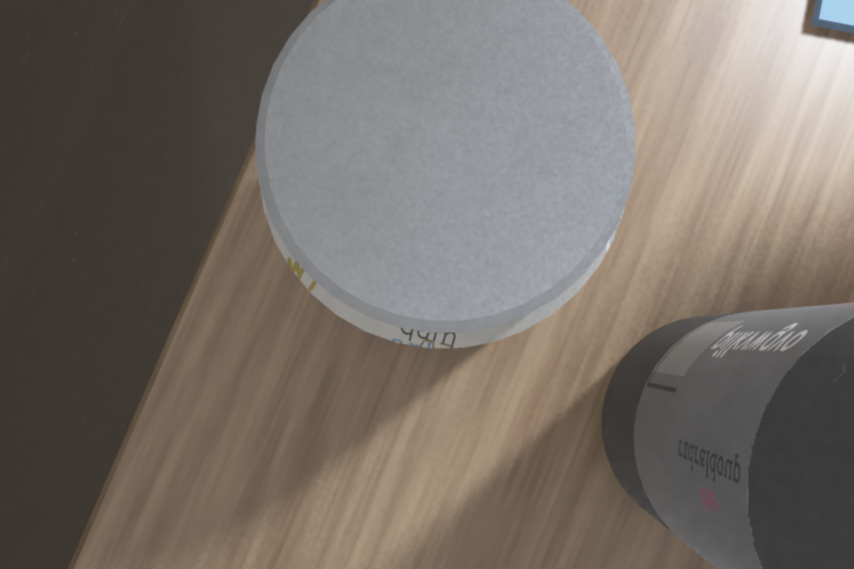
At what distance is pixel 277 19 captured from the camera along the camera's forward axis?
811 millimetres

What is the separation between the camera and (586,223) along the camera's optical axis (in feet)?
0.512

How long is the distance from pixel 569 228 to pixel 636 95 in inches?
4.51

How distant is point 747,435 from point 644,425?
0.063 meters

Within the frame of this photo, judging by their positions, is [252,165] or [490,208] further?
[252,165]

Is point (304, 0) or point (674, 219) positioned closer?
point (674, 219)

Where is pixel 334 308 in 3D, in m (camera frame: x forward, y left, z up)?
(0.175, 0.018, -0.005)

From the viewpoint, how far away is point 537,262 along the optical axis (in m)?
0.156

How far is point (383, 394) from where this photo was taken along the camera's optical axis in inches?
9.88

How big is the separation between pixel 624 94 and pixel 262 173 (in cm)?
6.5

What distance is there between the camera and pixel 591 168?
157mm

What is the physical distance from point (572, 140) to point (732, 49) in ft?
0.408

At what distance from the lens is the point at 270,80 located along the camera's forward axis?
159mm

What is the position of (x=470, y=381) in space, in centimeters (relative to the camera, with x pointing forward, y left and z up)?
(25.1, -1.2, -2.7)

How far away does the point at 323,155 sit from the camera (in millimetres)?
157

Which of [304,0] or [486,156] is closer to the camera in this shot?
[486,156]

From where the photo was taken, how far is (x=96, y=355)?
0.709 m
